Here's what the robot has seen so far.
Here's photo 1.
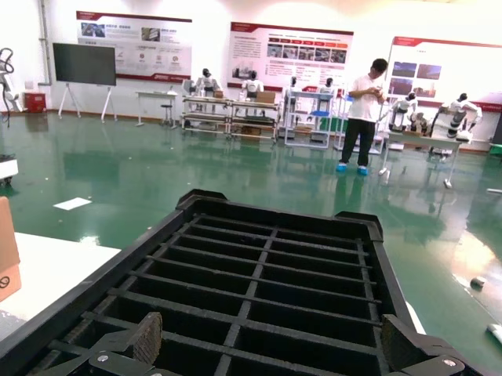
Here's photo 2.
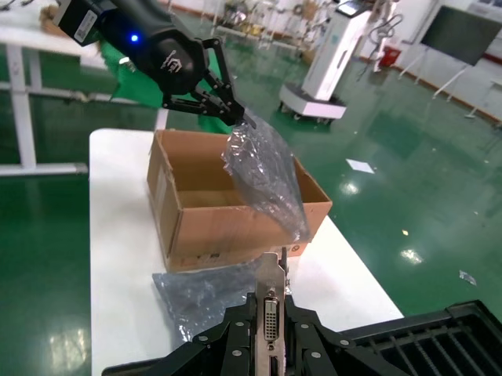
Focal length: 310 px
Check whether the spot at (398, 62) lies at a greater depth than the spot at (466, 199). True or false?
true
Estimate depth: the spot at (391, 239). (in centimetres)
about 213cm
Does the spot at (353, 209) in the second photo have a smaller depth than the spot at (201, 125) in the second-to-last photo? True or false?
true
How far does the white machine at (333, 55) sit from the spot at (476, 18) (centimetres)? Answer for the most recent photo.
about 462cm
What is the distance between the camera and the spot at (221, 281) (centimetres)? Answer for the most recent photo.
about 56cm
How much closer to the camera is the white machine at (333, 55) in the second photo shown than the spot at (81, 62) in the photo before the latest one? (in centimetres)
338cm
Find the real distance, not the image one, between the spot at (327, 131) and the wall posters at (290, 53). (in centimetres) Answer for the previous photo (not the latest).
about 185cm
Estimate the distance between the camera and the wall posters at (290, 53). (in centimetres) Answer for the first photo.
about 634cm
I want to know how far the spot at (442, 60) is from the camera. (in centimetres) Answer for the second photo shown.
about 640cm
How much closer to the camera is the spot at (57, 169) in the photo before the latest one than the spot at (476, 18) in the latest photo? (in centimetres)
211cm
